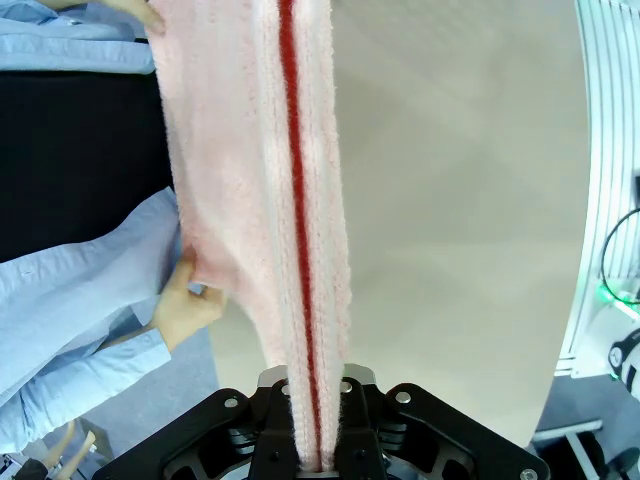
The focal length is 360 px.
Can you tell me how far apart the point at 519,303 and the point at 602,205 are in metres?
0.311

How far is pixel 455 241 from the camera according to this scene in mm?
480

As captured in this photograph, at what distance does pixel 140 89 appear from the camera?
0.414 meters

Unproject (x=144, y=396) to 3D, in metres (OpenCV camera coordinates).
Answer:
(-1.031, 0.892, 1.846)

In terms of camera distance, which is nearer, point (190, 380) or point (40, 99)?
point (40, 99)

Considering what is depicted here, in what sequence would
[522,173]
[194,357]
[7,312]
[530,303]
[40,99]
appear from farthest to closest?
[194,357], [530,303], [522,173], [40,99], [7,312]

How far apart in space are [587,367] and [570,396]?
4.382 feet

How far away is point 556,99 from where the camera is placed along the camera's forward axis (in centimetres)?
40.2

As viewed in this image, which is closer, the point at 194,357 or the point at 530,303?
the point at 530,303

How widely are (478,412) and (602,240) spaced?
0.421 meters

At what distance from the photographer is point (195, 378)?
173.2cm

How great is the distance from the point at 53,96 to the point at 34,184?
99 millimetres

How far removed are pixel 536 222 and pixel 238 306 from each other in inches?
18.33

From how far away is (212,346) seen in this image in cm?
58.7

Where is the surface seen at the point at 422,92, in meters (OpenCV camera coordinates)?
(0.135, -0.200, 0.434)

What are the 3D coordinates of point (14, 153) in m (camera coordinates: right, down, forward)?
(-0.305, -0.092, 0.263)

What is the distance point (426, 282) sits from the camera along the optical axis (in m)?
0.502

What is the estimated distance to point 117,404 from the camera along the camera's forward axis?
1920 mm

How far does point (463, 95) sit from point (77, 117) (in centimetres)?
47.8

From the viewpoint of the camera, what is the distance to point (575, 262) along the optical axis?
0.457 m

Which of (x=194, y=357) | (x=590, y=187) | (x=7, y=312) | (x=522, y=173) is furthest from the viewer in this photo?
(x=194, y=357)

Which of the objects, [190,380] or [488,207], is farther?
[190,380]

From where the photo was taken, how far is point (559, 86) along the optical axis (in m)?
0.396
